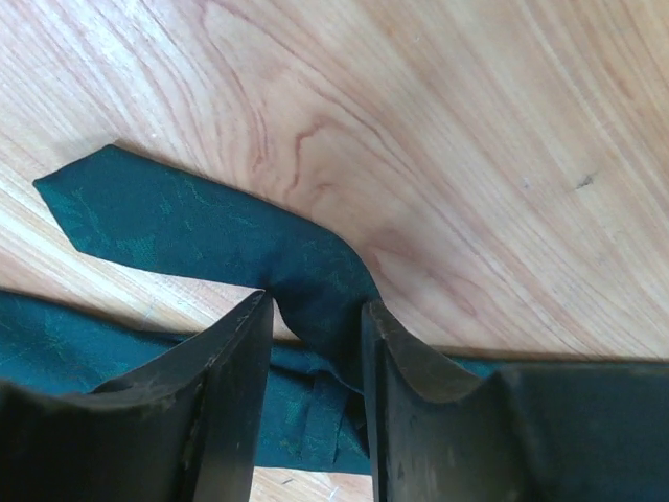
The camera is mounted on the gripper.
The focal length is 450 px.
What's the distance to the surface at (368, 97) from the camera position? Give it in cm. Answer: Approximately 12.0 cm.
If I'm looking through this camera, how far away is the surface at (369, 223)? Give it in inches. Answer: Approximately 5.5 in.
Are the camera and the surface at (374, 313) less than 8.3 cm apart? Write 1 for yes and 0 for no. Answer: 0
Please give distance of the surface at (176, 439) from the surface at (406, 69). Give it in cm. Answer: Approximately 10.0 cm.
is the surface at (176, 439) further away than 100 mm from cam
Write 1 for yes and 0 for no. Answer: 0
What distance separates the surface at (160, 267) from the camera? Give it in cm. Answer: Approximately 14.1 cm.
